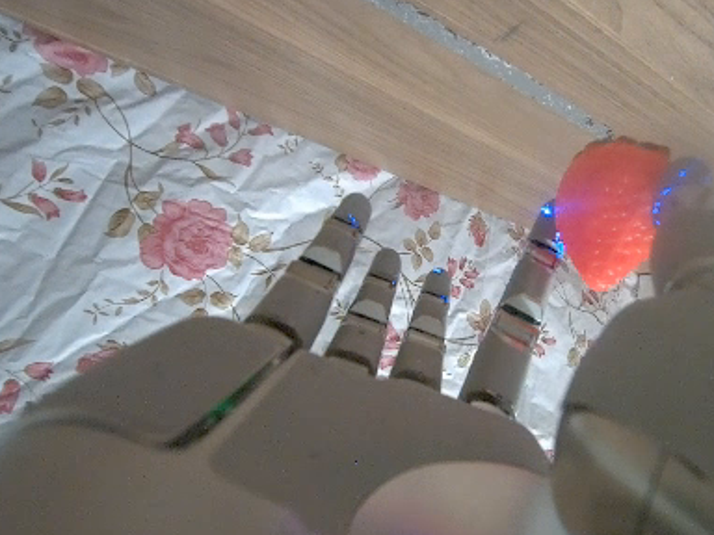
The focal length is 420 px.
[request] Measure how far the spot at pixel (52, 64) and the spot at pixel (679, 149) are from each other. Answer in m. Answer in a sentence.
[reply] The segment joining the spot at pixel (52, 64) and the spot at pixel (679, 149) has a length of 0.585 meters.
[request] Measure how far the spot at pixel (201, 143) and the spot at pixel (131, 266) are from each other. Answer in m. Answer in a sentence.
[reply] The segment joining the spot at pixel (201, 143) and the spot at pixel (131, 266) has a length of 0.138 meters.
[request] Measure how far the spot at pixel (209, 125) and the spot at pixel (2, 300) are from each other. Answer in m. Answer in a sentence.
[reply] The segment joining the spot at pixel (209, 125) and the spot at pixel (2, 300) has a length of 0.234 meters.
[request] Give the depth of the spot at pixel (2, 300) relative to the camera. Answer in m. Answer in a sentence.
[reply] The range from the camera to the spot at pixel (2, 300) is 0.454 meters.
